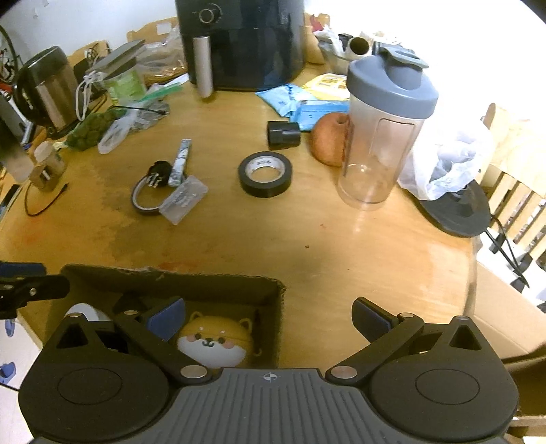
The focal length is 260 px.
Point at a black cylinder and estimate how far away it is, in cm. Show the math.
Pixel: (284, 135)
Endpoints: (266, 135), (300, 134)
Apparent size = √((300 − 266)² + (135 − 134)²) = 34 px
True size ≈ 4.9 cm
Distance from the camera = focal length × true size / apparent size = 260 × 4.9 / 34 = 37.5 cm
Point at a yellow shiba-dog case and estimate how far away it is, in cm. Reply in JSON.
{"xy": [213, 341], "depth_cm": 19.5}
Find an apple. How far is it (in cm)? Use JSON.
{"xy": [329, 138], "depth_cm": 31.5}
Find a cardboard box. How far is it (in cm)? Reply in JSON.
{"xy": [273, 286], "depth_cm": 19.6}
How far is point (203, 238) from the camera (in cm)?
30.3
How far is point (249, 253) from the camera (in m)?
0.29
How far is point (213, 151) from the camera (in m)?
0.39
